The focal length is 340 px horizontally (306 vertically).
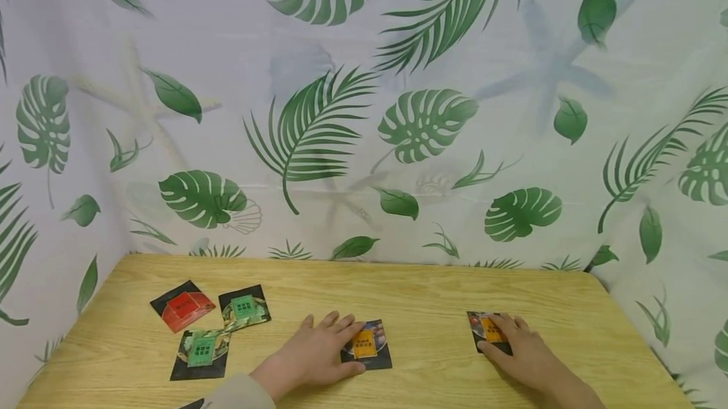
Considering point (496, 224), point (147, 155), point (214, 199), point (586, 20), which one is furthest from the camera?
point (496, 224)

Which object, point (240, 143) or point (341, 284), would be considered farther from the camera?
point (341, 284)

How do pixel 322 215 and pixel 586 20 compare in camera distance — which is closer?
pixel 586 20

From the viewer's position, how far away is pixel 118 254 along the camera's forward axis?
0.654 meters

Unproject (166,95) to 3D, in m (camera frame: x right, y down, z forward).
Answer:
(-0.276, -0.169, 0.469)

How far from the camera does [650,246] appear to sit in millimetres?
635

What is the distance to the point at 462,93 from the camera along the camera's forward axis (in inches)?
19.76

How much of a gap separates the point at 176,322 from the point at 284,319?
7.27 inches

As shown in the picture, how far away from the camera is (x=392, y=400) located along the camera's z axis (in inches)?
20.08

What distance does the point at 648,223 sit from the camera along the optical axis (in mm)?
642

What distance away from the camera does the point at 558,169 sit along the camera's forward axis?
1.961 ft

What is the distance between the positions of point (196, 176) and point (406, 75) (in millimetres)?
379

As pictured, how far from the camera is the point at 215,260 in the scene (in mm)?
701

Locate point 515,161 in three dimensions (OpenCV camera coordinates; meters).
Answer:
(0.248, -0.079, 0.582)

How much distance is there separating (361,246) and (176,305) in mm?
363

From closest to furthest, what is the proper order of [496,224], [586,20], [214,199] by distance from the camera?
[586,20] → [214,199] → [496,224]

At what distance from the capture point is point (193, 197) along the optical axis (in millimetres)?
592

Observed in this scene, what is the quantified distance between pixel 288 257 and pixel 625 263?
66.0 cm

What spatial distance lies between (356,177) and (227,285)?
0.339 meters

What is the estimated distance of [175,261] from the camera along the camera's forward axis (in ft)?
2.257

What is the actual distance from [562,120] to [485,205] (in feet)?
0.618

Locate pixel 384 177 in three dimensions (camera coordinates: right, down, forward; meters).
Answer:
(0.035, -0.051, 0.589)

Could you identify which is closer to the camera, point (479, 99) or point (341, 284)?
point (479, 99)
